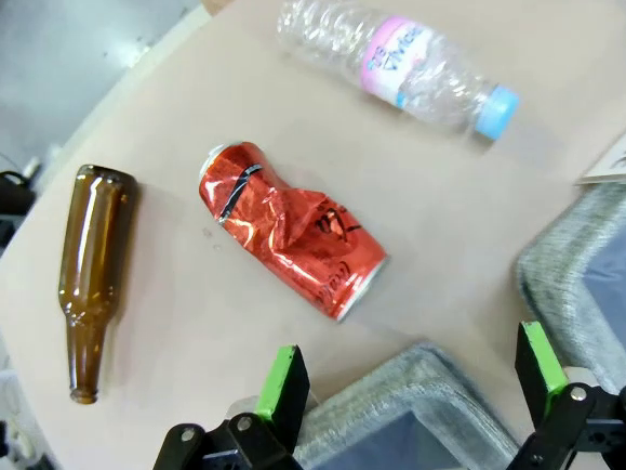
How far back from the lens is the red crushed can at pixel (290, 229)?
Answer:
21.7 cm
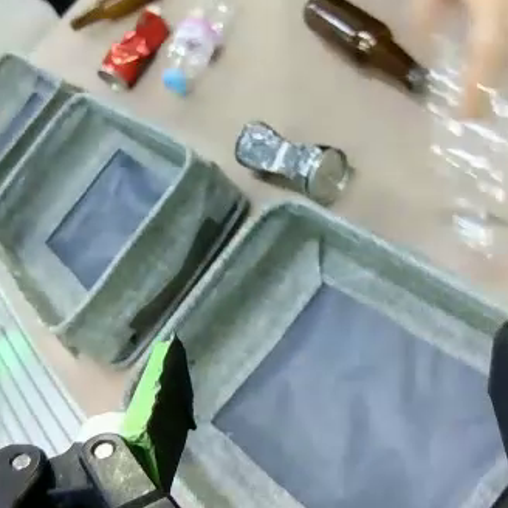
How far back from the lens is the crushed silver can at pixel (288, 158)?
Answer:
50.8 cm
